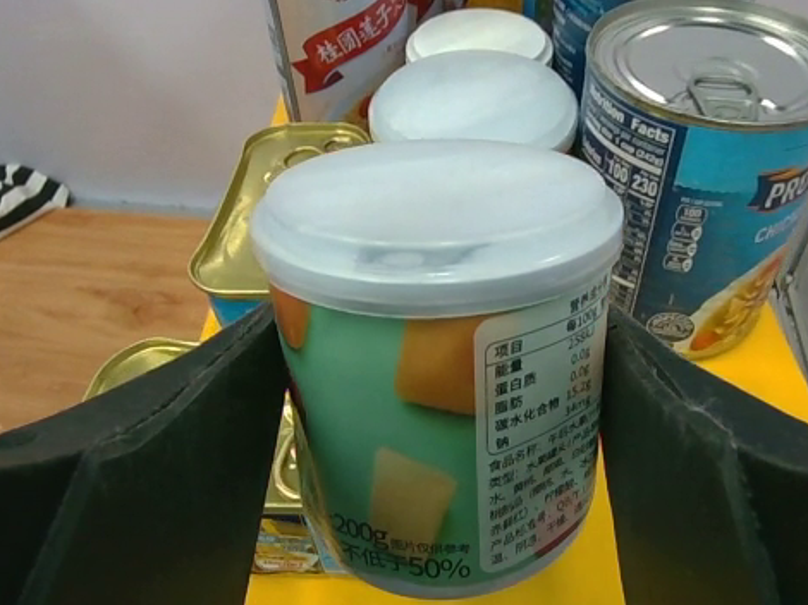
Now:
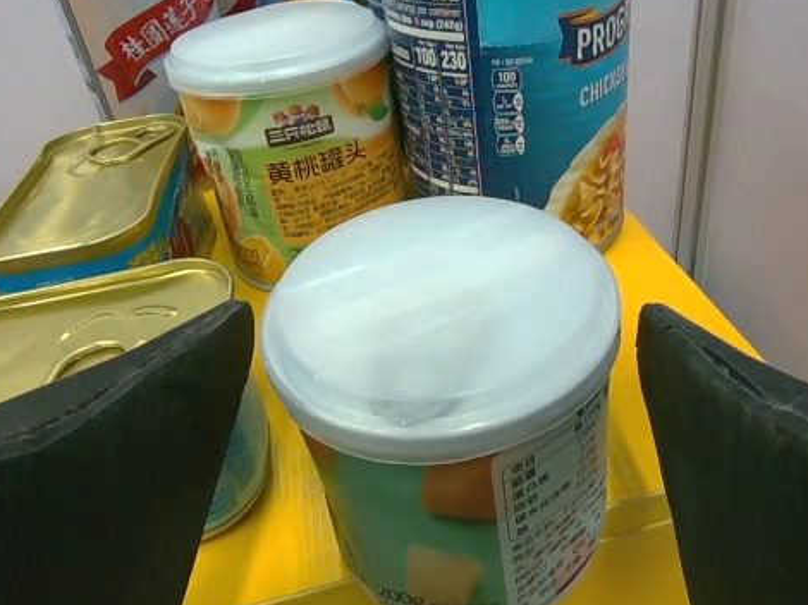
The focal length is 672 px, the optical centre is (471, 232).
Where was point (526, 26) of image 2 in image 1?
[725, 178]
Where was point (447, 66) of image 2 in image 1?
[637, 187]
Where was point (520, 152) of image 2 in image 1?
[684, 270]
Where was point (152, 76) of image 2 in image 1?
[339, 77]
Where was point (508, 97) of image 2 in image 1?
[688, 228]
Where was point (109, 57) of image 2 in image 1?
[304, 56]
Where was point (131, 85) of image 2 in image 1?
[319, 82]
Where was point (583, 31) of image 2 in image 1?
[778, 185]
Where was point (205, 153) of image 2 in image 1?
hidden
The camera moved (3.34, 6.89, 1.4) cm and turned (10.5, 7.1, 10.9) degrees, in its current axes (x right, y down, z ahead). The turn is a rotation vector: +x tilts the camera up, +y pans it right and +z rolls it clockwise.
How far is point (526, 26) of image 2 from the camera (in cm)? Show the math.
In image 1: (725, 178)
Lens distortion: small
With the camera's turn undone = (725, 178) rotated by (-10.5, -7.1, -10.9) degrees = (631, 263)
Shift in y = 263 - 26 = 237 px
Pixels from centre = 263 - 232 = 31 px
Depth = (focal length * move down - pixels from centre * move ahead) / shift = (672 * 6.89 - 31 * 1.4) / 237 = (4630.08 - 43.4) / 237 = 4586.68 / 237 = 19.4 cm
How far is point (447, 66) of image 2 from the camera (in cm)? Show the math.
In image 1: (637, 187)
Lens distortion: small
With the camera's turn undone = (637, 187) rotated by (-10.5, -7.1, -10.9) degrees = (552, 287)
Shift in y = 287 - 66 = 221 px
Pixels from centre = 287 - 232 = 55 px
Depth = (focal length * move down - pixels from centre * move ahead) / shift = (672 * 6.89 - 55 * 1.4) / 221 = (4630.08 - 77) / 221 = 4553.08 / 221 = 20.6 cm
